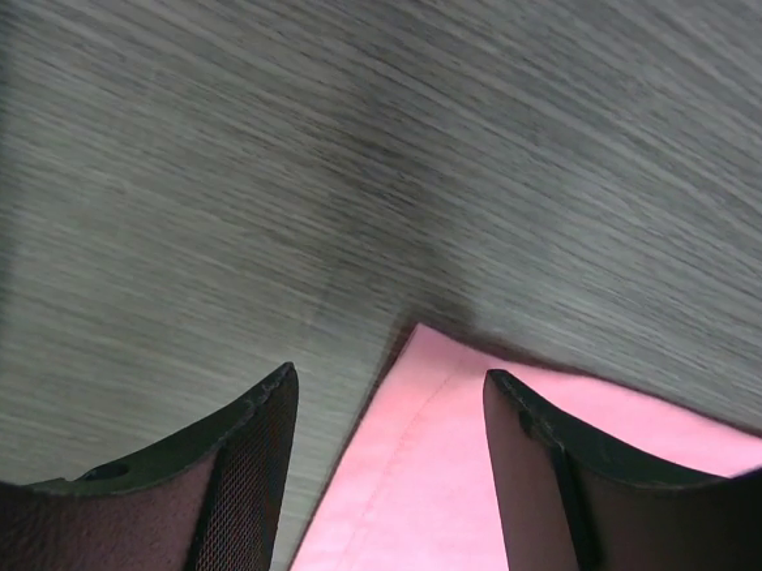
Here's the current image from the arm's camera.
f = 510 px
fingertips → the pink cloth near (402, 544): 9.0 cm
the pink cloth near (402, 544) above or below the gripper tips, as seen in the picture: below
